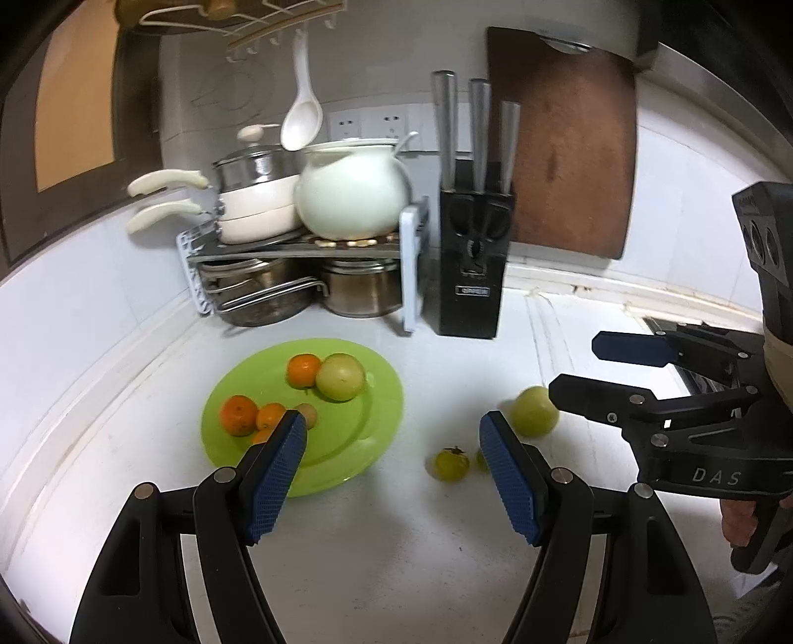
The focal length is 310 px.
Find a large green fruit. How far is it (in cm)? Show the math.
Location: (340, 376)
Edge pixels: (330, 399), (352, 356)
Apparent span = sqrt((352 - 330)**2 + (399 - 356)**2) = 48 px
True span ~ 4.9 cm
Distance from the camera = focal length * true span / apparent span = 310 * 4.9 / 48 = 31.6 cm
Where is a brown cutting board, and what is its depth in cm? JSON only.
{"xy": [576, 144], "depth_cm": 34.9}
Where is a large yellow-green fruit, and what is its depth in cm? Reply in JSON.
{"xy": [533, 414], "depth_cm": 25.1}
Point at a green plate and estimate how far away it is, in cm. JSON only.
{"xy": [353, 432], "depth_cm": 28.1}
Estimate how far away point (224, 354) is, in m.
0.403
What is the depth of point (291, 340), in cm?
42.9
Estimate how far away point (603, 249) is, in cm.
42.8
